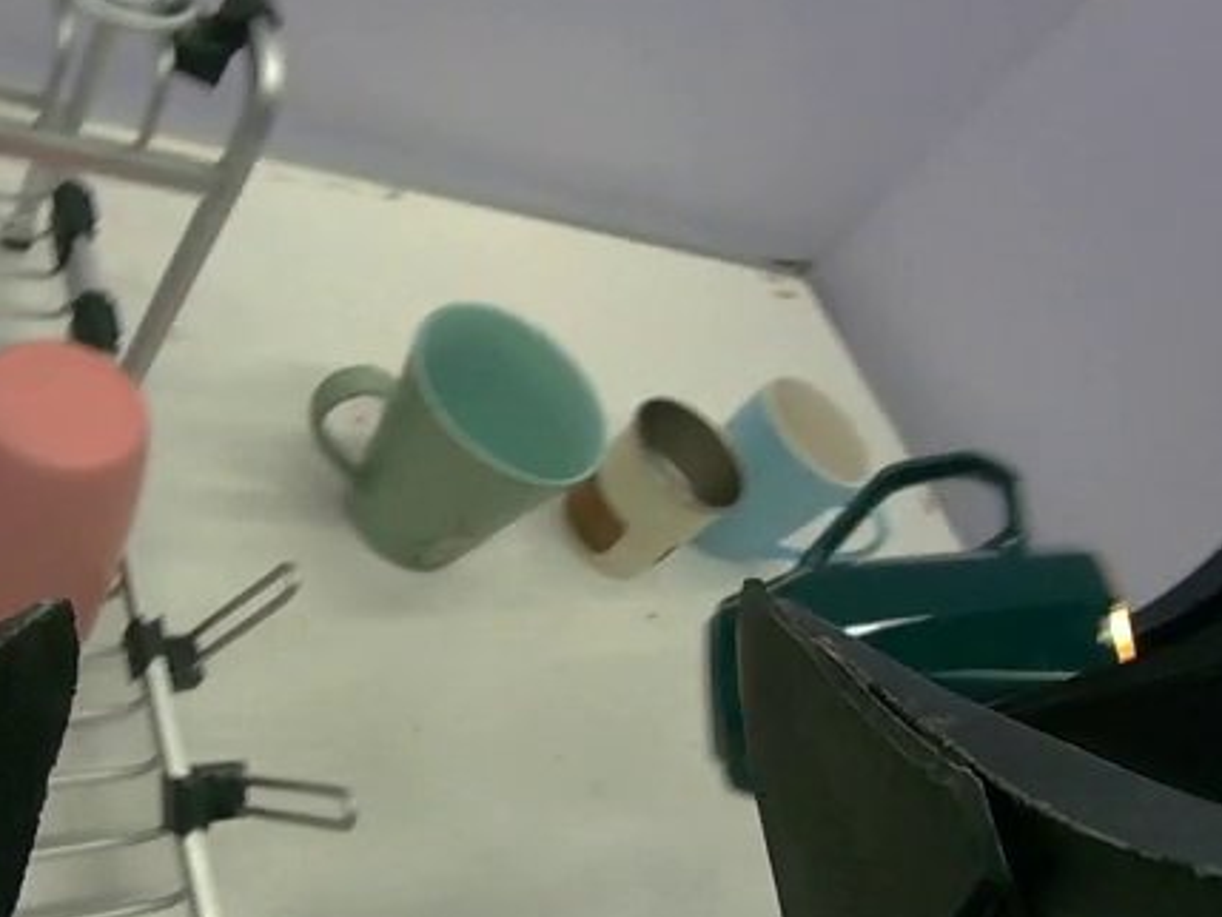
**Question:** In this frame rotated by 180 degrees, is the mug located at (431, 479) to the left or right of the light blue cup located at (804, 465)?
A. right
B. left
**Answer:** A

**Question:** Would moving the light blue cup leftward in the camera view bring it horizontally closer to the mug?
A. no
B. yes
**Answer:** B

